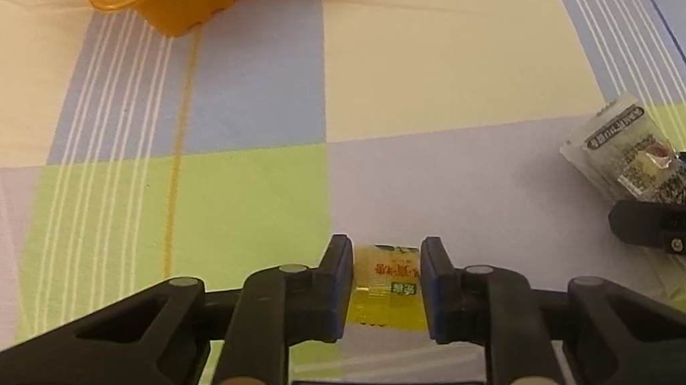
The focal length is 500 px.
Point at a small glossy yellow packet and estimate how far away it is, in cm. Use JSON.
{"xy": [387, 277], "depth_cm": 13.8}
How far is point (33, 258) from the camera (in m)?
0.19
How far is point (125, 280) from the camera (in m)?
0.19
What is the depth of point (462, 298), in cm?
9.9
